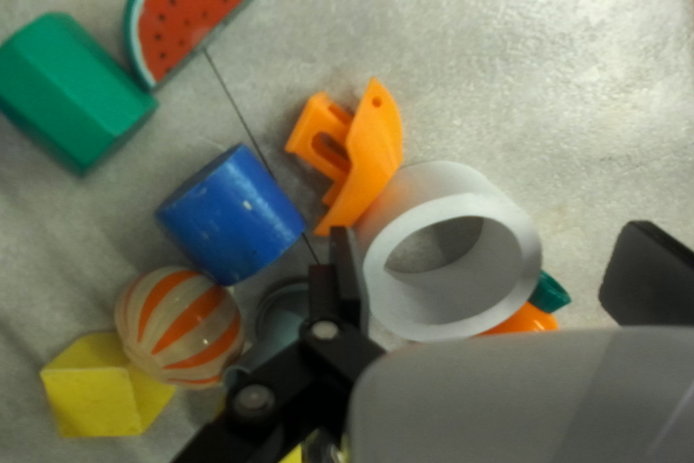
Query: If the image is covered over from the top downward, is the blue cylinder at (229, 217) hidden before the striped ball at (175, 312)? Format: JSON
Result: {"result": "yes"}
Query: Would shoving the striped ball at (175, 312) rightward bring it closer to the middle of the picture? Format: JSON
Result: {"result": "yes"}
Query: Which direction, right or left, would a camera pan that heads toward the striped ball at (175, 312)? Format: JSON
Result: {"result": "left"}
